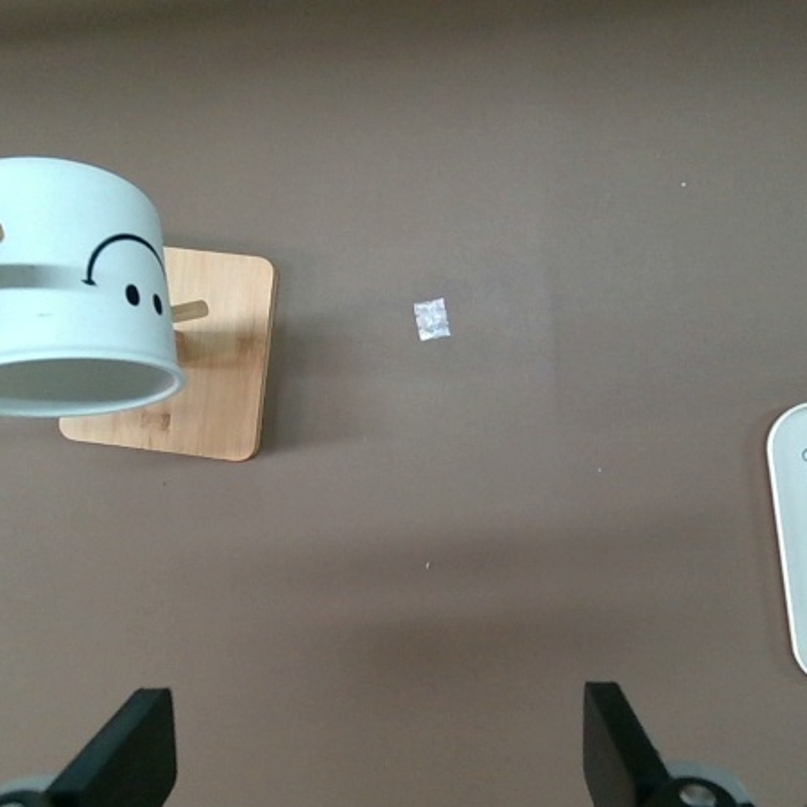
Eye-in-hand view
> The cup located at (54,287) closer than 20 inches to the fingertips?
[a] No [b] Yes
b
> The small white scrap located at (429,318) closer than 13 inches to the fingertips?
[a] No [b] Yes
a
